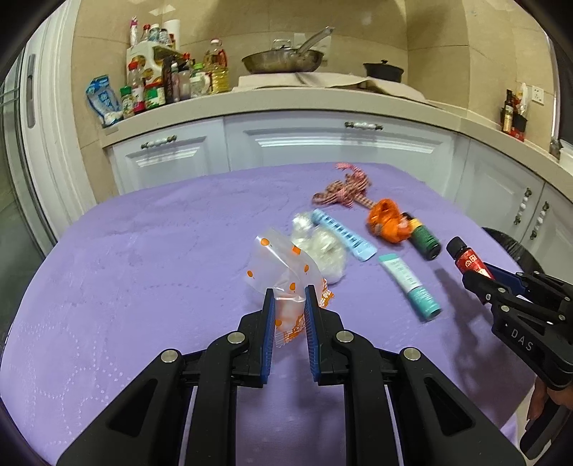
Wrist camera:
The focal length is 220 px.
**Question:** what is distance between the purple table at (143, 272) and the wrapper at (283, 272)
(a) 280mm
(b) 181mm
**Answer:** (b)

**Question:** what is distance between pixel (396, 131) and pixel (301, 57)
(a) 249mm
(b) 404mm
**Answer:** (b)

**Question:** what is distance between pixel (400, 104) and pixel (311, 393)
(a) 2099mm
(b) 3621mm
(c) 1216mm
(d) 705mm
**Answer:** (d)

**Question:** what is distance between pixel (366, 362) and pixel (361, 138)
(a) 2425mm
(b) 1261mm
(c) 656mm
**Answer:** (c)

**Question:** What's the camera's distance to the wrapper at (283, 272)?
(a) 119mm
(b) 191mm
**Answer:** (a)

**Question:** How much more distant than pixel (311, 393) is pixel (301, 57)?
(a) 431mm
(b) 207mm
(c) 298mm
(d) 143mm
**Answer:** (a)

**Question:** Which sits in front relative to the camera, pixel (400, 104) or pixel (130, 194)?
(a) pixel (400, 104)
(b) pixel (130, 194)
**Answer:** (b)

